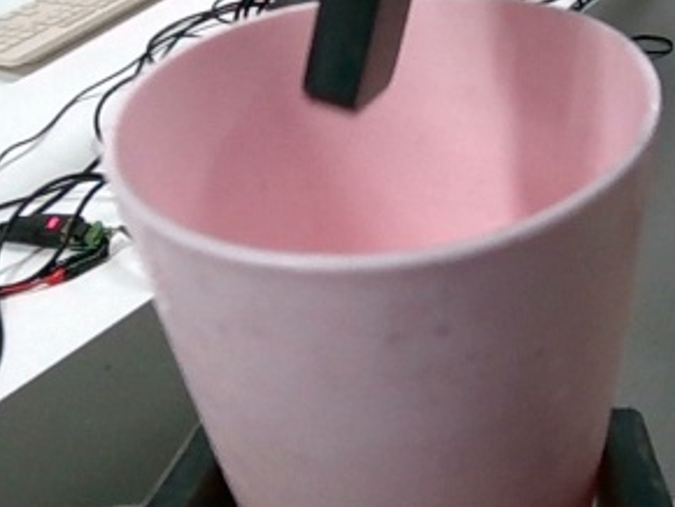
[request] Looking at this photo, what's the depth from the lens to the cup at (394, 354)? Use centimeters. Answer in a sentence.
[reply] Measured from the camera, the cup at (394, 354) is 9.2 cm away.
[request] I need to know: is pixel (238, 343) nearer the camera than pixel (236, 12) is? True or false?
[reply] True
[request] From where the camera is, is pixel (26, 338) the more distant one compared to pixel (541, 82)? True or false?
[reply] True
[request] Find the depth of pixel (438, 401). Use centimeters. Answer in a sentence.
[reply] From the look of it, pixel (438, 401) is 9.8 cm from the camera.
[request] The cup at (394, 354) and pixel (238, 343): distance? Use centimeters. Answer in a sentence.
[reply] Measured point to point, the cup at (394, 354) and pixel (238, 343) are 1.7 cm apart.
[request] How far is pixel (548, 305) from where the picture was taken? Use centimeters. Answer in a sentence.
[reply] The image puts pixel (548, 305) at a depth of 9.4 cm.
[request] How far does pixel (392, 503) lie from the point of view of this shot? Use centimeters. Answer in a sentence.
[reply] Pixel (392, 503) has a depth from the camera of 11.1 cm.
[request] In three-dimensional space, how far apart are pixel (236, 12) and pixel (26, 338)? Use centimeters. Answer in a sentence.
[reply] The vector from pixel (236, 12) to pixel (26, 338) has a length of 56.4 cm.
